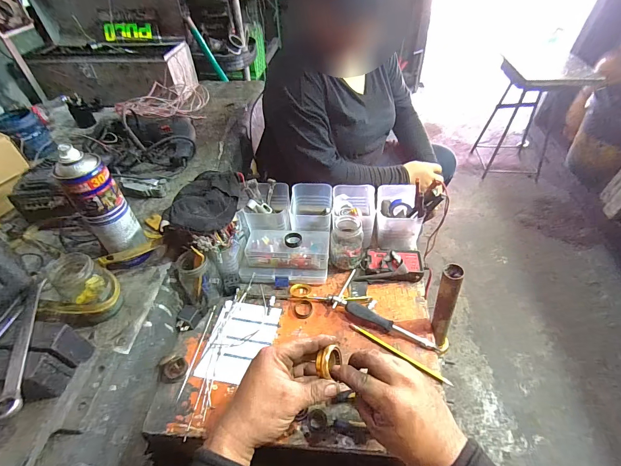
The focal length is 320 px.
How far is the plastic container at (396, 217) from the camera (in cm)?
67.9
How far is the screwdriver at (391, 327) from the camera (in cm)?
54.0
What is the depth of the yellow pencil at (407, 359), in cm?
51.9
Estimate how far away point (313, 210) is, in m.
0.646
